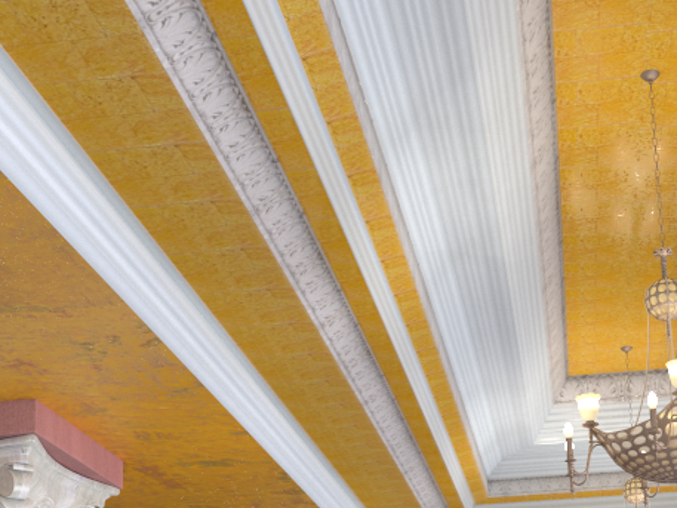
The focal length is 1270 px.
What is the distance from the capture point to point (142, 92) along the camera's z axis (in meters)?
4.53

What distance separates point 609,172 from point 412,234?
1.47 metres

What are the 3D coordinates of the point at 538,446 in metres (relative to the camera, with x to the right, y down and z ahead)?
(1.72, 1.62, 10.91)

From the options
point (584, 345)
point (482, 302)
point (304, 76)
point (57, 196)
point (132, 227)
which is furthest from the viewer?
point (584, 345)

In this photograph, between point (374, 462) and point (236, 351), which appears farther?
point (374, 462)

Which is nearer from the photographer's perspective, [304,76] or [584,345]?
[304,76]

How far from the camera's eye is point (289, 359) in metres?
6.88

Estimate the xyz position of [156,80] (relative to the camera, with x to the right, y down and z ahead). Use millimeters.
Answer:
(-578, -530, 4467)

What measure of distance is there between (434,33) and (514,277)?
2.62m

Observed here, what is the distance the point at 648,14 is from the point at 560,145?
120cm

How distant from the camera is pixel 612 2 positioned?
6055 millimetres

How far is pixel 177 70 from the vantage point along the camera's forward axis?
175 inches

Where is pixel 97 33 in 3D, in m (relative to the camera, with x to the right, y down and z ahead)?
(-0.72, -0.63, 4.23)

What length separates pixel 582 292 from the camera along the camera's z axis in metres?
9.07

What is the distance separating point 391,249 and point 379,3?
1.52 metres

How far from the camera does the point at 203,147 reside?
4.86 m

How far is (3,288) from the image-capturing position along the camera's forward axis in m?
4.57

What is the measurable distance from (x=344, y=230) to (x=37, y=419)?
1561 mm

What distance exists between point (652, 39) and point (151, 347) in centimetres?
286

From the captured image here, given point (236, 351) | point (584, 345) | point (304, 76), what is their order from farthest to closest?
point (584, 345) > point (236, 351) > point (304, 76)

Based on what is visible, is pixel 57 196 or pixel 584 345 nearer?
pixel 57 196

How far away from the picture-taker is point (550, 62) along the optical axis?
645 cm

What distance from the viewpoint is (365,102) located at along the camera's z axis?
18.0ft
